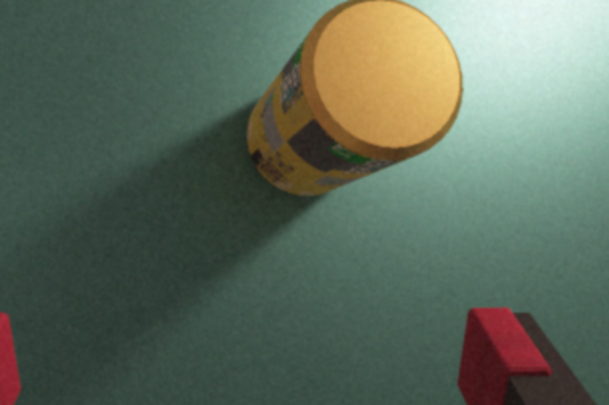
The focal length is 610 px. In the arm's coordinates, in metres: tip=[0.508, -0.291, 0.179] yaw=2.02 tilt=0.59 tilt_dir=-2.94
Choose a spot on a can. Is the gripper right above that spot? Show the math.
Can: pixel (356, 98)
Going straight down, the gripper lands at: (172, 298)
Offset right in the image ≈ 0.060 m
Offset up in the image ≈ 0.076 m
Image right, in the arm's axes = (cos(yaw), sin(yaw)) = (cos(2.02), sin(2.02)) = (-0.434, 0.901)
Image up, in the arm's axes = (-sin(yaw), cos(yaw)) = (-0.901, -0.434)
Move = offset right × image right + offset up × image up = 0.060 × (-0.434, 0.901) + 0.076 × (-0.901, -0.434) = (-0.095, 0.021) m
Goal = tip + move = (0.508, -0.291) + (-0.095, 0.021) = (0.413, -0.270) m
Distance to move = √((-0.095)² + 0.021²) = 0.097 m
Lined up (within 0.02 m)? 0.097 ≥ 0.02, so no
